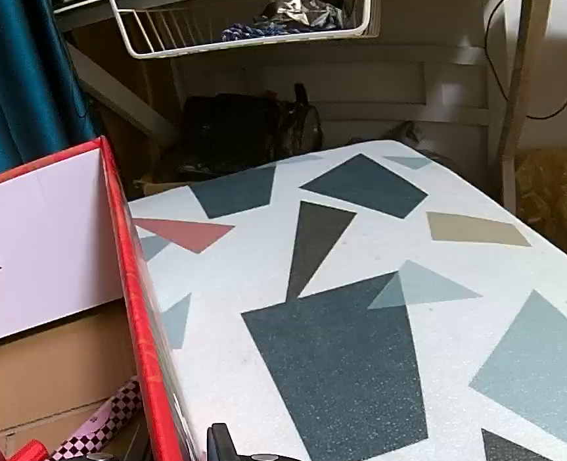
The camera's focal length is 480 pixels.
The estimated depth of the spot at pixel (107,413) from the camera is 24.1 centimetres.
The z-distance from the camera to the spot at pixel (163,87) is 108.6 centimetres.
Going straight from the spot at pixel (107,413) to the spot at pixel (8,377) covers 10.0 centimetres.
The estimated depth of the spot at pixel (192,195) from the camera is 52.6 centimetres.
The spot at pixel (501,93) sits 96.7 centimetres from the camera.
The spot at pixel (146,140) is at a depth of 103.5 centimetres.
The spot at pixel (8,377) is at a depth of 28.4 centimetres.
